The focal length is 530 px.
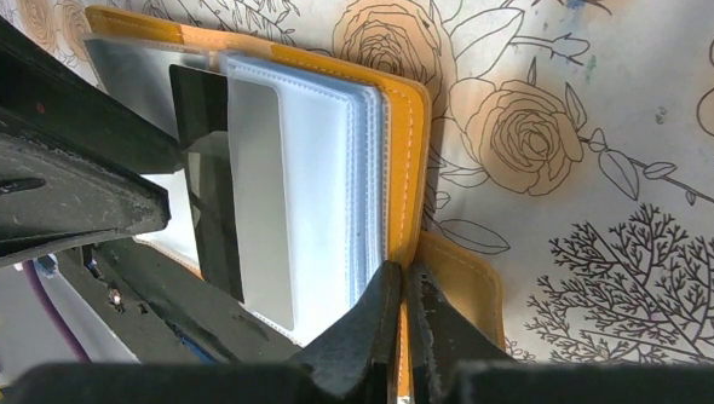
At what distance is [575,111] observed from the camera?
0.107 meters

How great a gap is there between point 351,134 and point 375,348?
65mm

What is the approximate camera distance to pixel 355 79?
136mm

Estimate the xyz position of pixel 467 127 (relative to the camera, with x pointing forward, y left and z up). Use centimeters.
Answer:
(12.6, -2.7, 1.8)

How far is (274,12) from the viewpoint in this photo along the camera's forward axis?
0.516 ft

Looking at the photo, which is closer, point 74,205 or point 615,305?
point 615,305

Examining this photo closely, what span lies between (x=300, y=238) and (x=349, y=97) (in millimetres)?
53

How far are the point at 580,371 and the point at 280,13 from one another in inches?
5.72

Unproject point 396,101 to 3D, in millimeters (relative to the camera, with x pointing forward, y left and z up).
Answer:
(127, -10, 24)

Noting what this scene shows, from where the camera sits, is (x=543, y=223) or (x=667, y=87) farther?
(x=543, y=223)

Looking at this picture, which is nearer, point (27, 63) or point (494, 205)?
point (494, 205)

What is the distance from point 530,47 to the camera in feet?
0.358

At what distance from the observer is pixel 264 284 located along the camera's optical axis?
185 mm

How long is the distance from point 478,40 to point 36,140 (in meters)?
0.124

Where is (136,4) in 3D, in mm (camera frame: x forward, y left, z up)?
(205, 82, 74)

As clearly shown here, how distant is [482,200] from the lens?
0.130m

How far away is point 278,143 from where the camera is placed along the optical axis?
0.157 meters

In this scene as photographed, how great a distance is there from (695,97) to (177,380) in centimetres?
9.8

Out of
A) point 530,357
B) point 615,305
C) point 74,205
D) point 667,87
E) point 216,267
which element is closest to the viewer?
point 667,87

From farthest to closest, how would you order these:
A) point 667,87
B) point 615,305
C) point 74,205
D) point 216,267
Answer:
point 216,267
point 74,205
point 615,305
point 667,87

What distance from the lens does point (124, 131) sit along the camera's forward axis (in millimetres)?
190

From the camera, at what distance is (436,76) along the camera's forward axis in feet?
0.417

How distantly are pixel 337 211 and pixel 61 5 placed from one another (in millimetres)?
183
